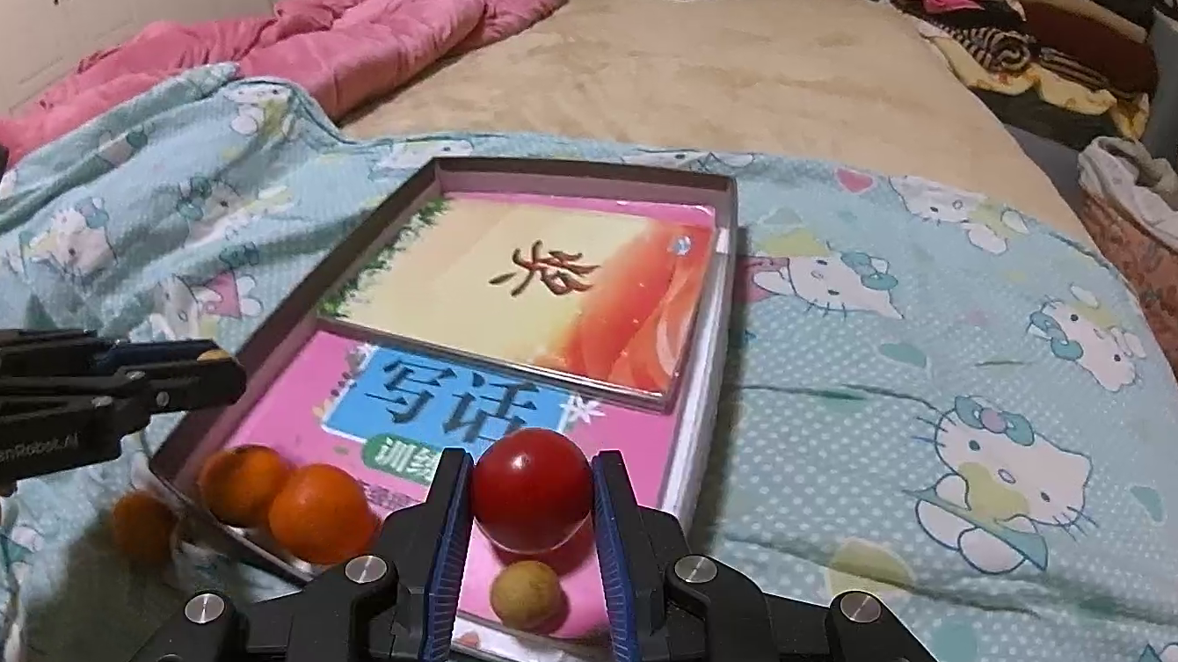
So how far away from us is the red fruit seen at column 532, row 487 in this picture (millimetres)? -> 106 mm
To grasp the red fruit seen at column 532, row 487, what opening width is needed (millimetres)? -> 27 mm
